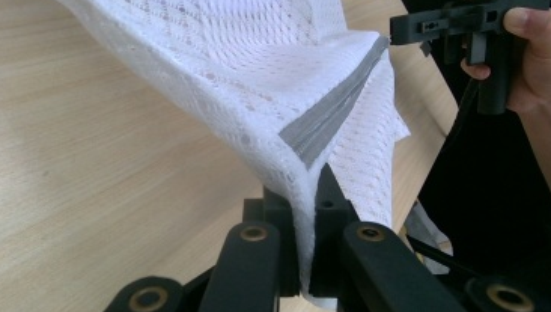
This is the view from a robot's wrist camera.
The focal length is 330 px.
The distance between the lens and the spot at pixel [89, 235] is 12.5 cm.
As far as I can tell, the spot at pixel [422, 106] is 44.3 cm from the camera.
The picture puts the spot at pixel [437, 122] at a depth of 46.5 cm.
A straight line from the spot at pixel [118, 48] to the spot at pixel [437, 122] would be 44.4 cm long.
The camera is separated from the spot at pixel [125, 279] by 12.9 cm.
